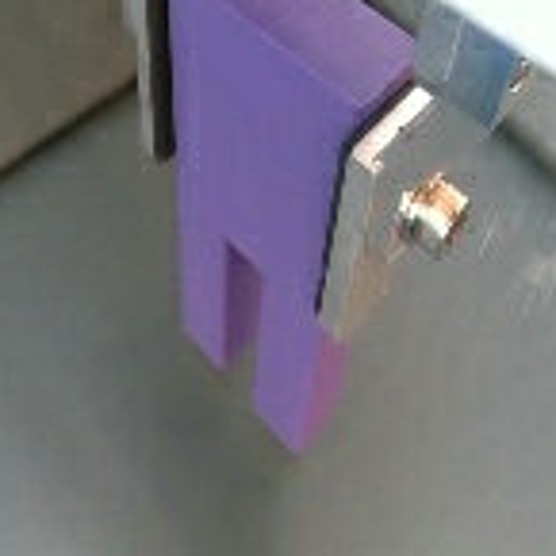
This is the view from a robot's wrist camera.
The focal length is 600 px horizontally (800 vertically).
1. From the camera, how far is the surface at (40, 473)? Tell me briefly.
Roughly 19.7 cm from the viewpoint.
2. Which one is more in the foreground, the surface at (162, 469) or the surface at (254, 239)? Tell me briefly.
Looks like the surface at (254, 239).
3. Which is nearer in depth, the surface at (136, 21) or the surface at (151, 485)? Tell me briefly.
The surface at (136, 21), by the look of it.
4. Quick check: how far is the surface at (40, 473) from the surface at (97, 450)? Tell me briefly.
About 2.0 cm apart.
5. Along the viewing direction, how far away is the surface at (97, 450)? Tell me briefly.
Roughly 20.5 cm from the viewpoint.
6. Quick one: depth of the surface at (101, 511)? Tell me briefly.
Depth: 19.6 cm.
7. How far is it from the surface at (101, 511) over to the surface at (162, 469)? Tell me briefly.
~2.4 cm
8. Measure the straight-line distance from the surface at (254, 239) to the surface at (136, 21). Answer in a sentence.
It comes to 4.9 cm.
